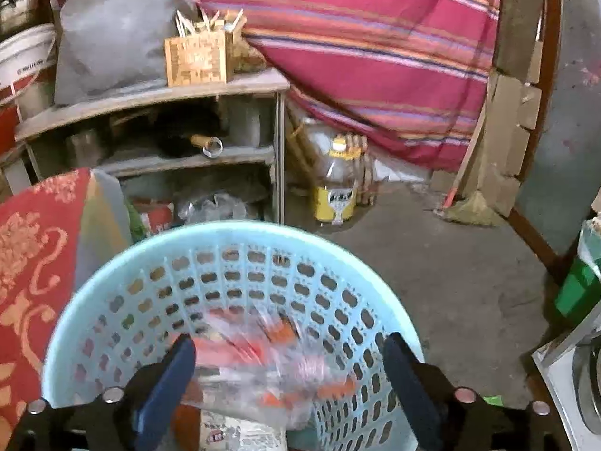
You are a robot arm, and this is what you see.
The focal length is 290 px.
At its longest, the bottle at column 335, row 196 measures roughly 31.8 cm.
Checking the bottle at column 335, row 196 against the basket at column 156, row 290, the farther from the camera turns out to be the bottle.
The direct distance between the basket at column 156, row 290 and the bottle at column 335, row 196 works out to 81.0 cm.
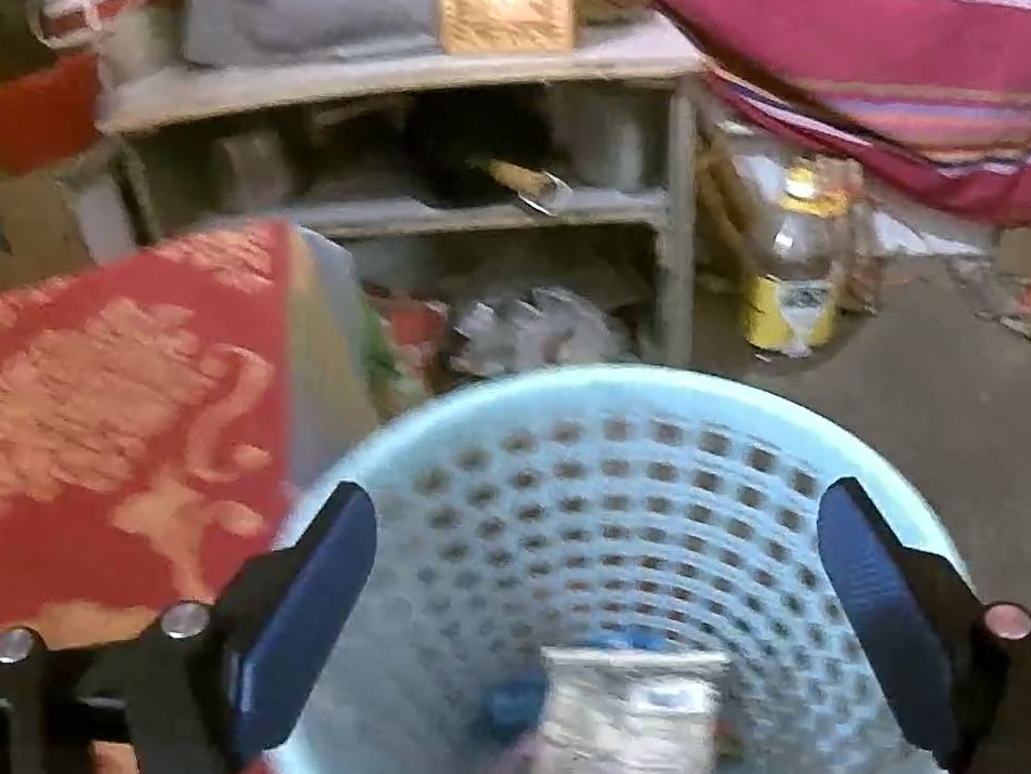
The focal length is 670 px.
At its longest, the plastic bottle at column 792, row 298 measures roughly 31.2 cm.
Checking the plastic bottle at column 792, row 298 against the red basket at column 40, row 117, the farther from the camera turns out to be the plastic bottle.
The direct distance between the plastic bottle at column 792, row 298 and the red basket at column 40, row 117 works out to 114.7 cm.
